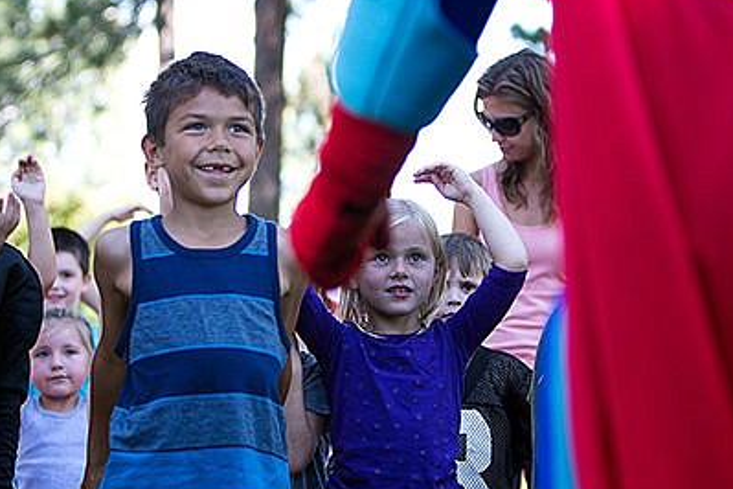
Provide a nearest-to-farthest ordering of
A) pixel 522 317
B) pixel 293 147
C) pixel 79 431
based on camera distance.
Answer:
pixel 522 317 < pixel 79 431 < pixel 293 147

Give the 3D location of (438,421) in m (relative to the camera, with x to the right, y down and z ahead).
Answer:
(0.19, 0.47, 4.78)

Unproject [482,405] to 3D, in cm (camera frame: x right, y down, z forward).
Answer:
(35, 48, 537)

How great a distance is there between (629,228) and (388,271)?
11.5 feet

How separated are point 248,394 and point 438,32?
2.45 m

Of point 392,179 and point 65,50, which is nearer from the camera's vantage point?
point 392,179

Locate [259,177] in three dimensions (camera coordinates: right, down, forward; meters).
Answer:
(-1.17, -0.73, 19.60)

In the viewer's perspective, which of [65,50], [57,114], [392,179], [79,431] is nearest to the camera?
[392,179]

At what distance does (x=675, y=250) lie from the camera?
4.78ft

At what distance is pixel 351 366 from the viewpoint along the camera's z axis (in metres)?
4.84

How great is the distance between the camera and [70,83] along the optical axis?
29219 millimetres

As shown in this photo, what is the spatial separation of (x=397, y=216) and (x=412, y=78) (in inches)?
133

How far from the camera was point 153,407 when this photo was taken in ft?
13.6

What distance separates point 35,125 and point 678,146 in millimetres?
34945

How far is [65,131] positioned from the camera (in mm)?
40276

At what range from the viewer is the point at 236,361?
4.18 meters

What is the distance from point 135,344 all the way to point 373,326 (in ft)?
3.32

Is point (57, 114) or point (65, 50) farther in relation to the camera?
point (57, 114)

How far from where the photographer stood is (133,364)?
422 cm

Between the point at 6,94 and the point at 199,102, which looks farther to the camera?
the point at 6,94

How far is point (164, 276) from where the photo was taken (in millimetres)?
4245

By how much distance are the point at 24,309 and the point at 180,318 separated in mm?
804

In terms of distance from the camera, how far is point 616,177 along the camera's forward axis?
148 centimetres
